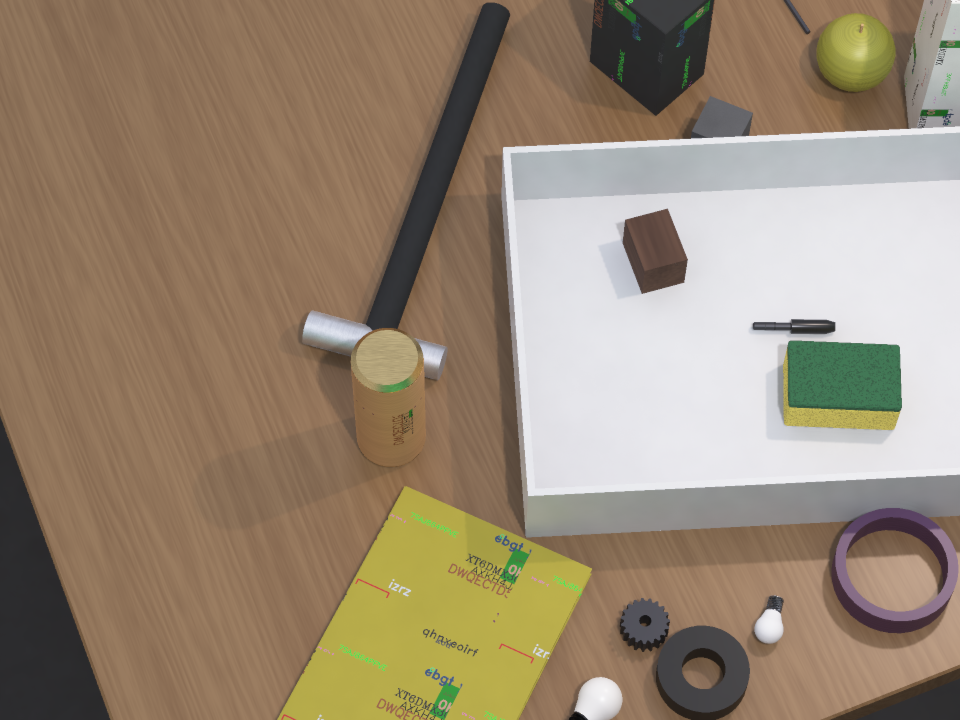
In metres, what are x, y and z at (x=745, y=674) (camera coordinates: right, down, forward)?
(0.193, 0.229, 1.937)

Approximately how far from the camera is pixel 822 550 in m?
2.003

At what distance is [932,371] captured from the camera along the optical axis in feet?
6.795

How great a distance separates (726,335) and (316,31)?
1.436 feet

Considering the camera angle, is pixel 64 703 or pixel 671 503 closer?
pixel 671 503

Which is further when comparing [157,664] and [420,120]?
[420,120]

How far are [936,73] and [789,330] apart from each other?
0.755 feet

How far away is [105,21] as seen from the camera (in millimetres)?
2222

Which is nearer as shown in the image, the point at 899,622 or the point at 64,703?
the point at 899,622

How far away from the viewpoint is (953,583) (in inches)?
77.39

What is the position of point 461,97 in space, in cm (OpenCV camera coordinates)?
(-1.5, -21.3, 215.9)

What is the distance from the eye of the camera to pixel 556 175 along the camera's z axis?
211.0 centimetres

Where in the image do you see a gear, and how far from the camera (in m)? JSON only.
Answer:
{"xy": [641, 632], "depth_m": 1.954}

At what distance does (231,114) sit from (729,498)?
0.538 meters

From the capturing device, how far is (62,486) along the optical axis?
2.024 meters

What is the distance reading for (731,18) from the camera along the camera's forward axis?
7.307 feet

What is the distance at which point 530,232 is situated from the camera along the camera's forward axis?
212.7cm

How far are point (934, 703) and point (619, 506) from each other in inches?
29.48
